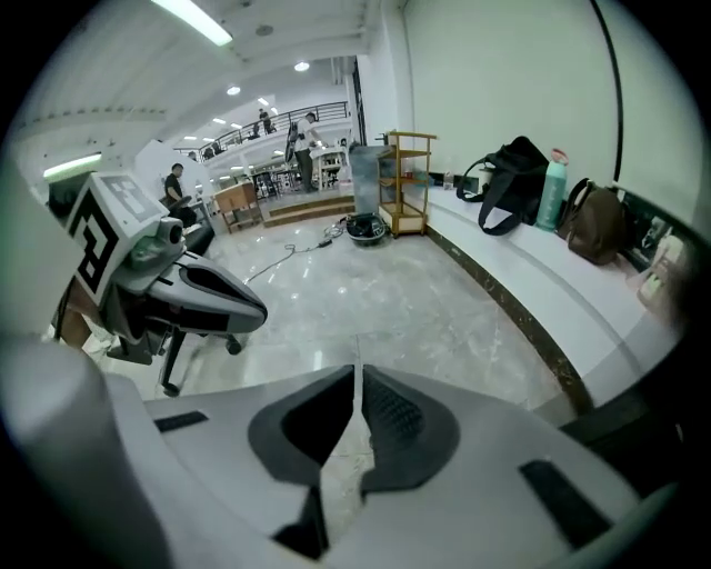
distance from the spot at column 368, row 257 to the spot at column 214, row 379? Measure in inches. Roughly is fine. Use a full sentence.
Measured in 3D, the distance from the spot at column 368, row 257 to the spot at column 214, row 379 is 44 inches.
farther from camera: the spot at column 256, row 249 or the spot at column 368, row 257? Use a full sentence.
Of the spot at column 256, row 249 and the spot at column 368, row 257, the more distant from the viewpoint is the spot at column 256, row 249.
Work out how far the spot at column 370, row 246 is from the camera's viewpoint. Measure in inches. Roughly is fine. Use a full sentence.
The scene depth at the spot at column 370, row 246 is 53 inches.
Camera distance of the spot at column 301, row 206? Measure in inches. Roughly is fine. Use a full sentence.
The scene depth at the spot at column 301, row 206 is 100 inches.
